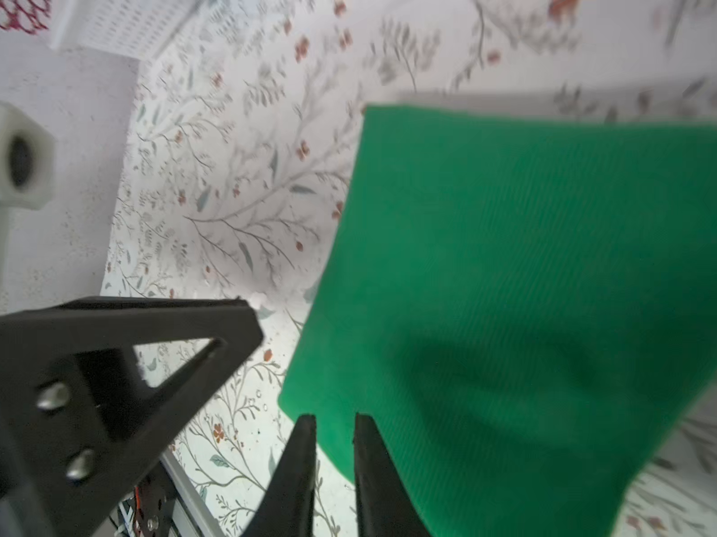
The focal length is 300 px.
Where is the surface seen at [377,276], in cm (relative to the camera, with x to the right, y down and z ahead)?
(0.8, 0.3, 14.4)

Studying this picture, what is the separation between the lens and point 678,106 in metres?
0.117

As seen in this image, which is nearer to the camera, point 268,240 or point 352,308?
point 352,308

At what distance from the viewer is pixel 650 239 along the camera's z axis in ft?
0.298

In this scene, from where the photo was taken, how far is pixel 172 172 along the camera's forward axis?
0.350 meters

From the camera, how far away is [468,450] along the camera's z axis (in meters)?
0.109

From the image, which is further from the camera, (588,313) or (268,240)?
(268,240)

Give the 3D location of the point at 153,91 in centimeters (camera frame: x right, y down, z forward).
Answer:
(-29.6, -23.9, 40.3)

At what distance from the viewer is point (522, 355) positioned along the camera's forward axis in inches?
4.18

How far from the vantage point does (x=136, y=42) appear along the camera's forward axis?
358 millimetres

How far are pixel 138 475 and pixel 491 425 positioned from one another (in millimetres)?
117

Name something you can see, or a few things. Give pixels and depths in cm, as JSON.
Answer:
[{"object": "cloth", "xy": [537, 279], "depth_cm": 10.5}]

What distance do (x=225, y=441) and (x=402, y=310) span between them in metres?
0.219

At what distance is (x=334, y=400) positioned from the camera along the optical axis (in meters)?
0.140

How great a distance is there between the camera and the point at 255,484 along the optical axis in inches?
9.07

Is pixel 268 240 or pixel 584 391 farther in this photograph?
pixel 268 240

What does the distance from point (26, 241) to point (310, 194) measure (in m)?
0.547

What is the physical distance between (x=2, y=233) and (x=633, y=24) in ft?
0.857
